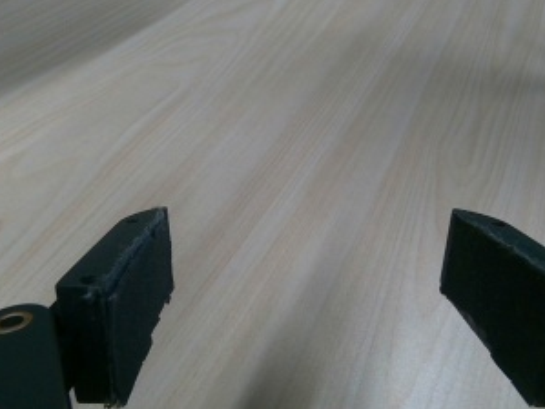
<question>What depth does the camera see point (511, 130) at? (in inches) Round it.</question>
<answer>Around 9 inches.</answer>
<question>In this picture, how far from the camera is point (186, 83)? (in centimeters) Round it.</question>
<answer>Depth: 23 centimeters.</answer>
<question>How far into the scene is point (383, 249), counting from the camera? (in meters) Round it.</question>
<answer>Point (383, 249) sits about 0.18 meters away.</answer>
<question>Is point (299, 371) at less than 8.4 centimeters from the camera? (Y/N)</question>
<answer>N</answer>
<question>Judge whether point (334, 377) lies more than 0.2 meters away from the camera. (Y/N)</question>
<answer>N</answer>
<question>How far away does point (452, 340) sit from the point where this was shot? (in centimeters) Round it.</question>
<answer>16 centimeters or so.</answer>
